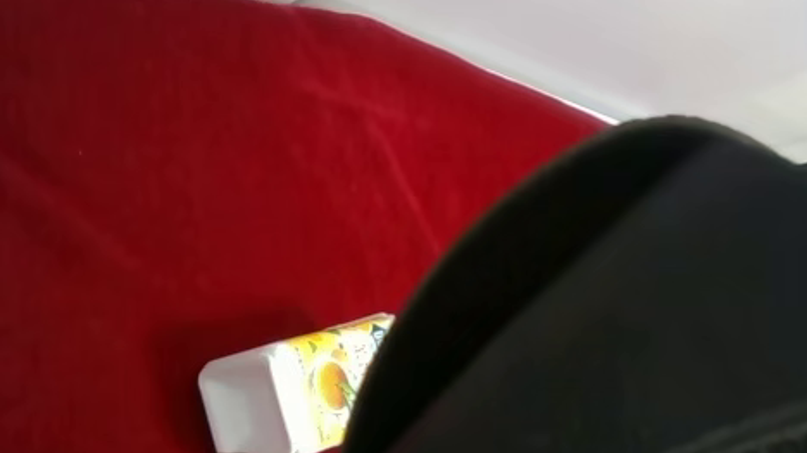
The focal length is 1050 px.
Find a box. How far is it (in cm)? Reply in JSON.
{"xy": [292, 383], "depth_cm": 37.1}
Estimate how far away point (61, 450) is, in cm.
33.5
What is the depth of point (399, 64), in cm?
56.5
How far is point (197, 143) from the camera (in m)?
0.423
